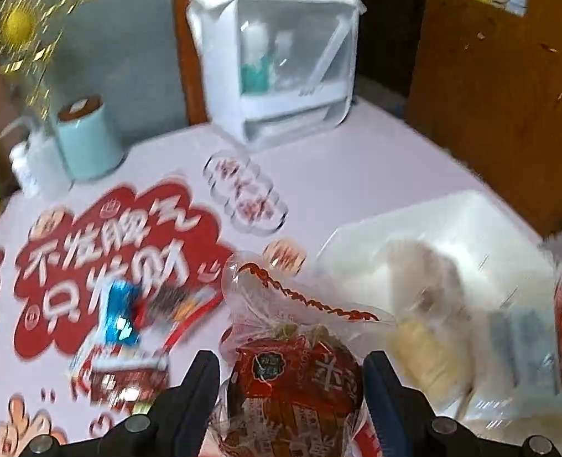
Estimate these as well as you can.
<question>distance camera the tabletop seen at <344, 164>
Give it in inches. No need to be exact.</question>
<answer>Looks like 22 in.</answer>
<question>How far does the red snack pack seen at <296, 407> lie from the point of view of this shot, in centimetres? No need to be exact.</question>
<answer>About 9 cm.</answer>
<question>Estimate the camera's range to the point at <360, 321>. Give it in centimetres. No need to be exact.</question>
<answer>About 14 cm from the camera.</answer>
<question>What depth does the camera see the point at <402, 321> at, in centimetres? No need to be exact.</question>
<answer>Looks like 32 cm.</answer>
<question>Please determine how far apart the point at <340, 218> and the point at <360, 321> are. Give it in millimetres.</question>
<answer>Just about 343 mm.</answer>
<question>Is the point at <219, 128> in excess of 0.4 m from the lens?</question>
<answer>yes</answer>
